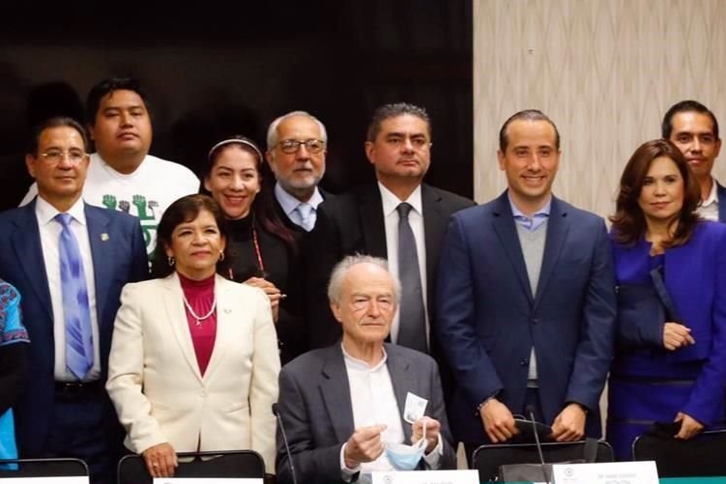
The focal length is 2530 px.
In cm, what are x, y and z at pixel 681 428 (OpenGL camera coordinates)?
(90, -53, -714)

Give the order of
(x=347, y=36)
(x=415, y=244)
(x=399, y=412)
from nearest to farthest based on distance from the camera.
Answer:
(x=399, y=412) < (x=415, y=244) < (x=347, y=36)

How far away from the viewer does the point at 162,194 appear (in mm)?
8219

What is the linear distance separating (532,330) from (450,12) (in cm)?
294

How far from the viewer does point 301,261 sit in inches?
313

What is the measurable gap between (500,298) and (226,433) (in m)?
0.99

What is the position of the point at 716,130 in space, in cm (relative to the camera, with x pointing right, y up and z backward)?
(123, 39, -880)

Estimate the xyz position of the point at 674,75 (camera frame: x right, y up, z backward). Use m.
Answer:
(1.33, 0.71, -10.85)

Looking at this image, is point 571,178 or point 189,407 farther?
point 571,178

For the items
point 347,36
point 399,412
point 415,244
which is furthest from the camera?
point 347,36

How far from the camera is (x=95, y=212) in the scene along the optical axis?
749 cm

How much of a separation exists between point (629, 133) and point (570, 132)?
10.6 inches

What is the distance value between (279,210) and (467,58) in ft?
6.58

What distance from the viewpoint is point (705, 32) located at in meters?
10.9

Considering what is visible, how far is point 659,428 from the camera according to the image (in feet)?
23.3

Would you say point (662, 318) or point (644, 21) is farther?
point (644, 21)

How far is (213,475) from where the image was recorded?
6.43 m

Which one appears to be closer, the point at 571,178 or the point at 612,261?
the point at 612,261

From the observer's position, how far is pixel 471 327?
742 cm

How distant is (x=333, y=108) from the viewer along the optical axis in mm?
9926

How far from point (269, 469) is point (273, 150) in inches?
74.4

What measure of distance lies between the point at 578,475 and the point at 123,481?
1.42 meters

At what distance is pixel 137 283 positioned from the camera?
7.12 meters
